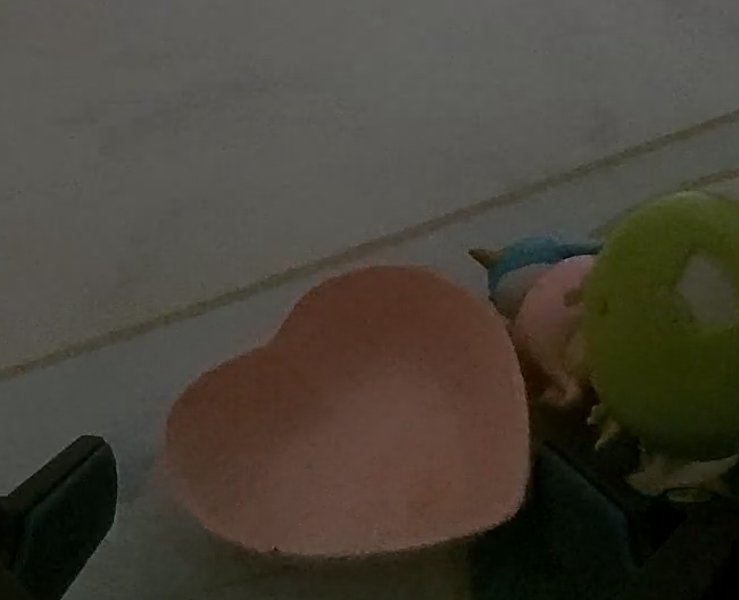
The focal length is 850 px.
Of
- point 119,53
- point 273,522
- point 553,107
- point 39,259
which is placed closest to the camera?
point 273,522

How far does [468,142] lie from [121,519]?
0.149 m

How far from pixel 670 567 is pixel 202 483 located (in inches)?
3.28

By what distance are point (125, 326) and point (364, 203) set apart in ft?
0.241

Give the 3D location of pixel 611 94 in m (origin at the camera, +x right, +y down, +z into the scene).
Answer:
(0.081, -0.067, 0.269)

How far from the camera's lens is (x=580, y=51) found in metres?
0.287

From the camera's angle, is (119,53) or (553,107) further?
(119,53)

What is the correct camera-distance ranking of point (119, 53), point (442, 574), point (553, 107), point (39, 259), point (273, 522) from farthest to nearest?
point (119, 53) → point (553, 107) → point (39, 259) → point (442, 574) → point (273, 522)

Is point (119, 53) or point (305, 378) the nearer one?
point (305, 378)

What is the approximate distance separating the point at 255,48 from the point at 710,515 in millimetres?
242

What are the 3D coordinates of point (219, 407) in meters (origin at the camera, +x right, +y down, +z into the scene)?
(-0.027, 0.019, 0.150)

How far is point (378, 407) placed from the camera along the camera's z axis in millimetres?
150

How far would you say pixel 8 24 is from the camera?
31.2cm

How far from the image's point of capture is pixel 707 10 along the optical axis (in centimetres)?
31.1

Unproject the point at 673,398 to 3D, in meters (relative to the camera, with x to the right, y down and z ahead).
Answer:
(0.051, 0.017, 0.135)

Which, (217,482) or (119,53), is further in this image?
(119,53)

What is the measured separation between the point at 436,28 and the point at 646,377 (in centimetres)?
19.5

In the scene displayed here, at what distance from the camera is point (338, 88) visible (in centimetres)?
27.2

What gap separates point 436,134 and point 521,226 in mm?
46

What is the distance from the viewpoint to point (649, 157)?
0.807ft

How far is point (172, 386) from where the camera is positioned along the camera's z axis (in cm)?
19.0

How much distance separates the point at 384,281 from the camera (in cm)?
16.2

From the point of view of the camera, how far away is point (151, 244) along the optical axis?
22.2 cm
